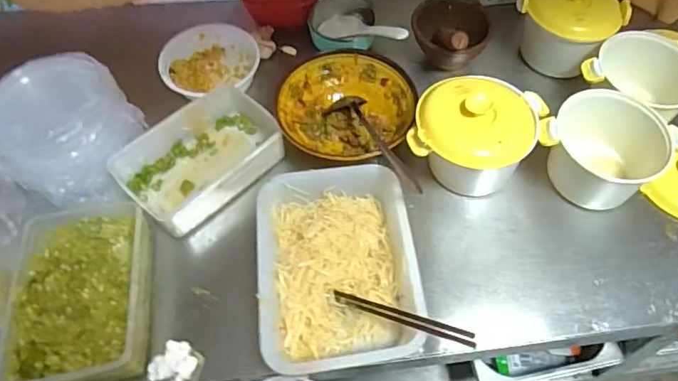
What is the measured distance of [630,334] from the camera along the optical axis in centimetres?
73.1

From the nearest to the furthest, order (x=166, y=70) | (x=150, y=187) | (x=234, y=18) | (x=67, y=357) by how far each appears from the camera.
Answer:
1. (x=67, y=357)
2. (x=150, y=187)
3. (x=166, y=70)
4. (x=234, y=18)

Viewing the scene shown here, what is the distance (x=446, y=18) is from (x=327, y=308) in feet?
1.887

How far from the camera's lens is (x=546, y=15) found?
0.916m

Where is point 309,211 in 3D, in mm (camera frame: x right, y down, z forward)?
(-42, 30, 819)

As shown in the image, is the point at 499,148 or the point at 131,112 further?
the point at 131,112

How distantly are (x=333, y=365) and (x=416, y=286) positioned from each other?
0.143 metres

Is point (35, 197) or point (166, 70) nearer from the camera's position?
point (35, 197)

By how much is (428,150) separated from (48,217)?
1.756 ft

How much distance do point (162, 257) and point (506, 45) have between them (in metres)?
0.763

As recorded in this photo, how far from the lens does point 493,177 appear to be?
81.1cm

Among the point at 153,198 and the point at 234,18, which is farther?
the point at 234,18

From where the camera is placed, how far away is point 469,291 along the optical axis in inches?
30.23

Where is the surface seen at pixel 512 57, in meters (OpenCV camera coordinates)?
(0.359, -0.274, 1.043)

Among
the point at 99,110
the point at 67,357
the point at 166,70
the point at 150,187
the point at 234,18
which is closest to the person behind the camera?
the point at 67,357

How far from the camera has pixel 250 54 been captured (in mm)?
1022

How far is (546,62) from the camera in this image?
0.967 meters

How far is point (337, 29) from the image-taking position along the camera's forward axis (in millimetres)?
1029

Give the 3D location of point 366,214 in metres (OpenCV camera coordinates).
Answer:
(0.044, 0.036, 0.816)

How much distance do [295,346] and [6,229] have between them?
1.567 ft

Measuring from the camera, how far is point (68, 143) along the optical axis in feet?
2.613

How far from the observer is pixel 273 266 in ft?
2.454

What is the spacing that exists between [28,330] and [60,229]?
0.474ft
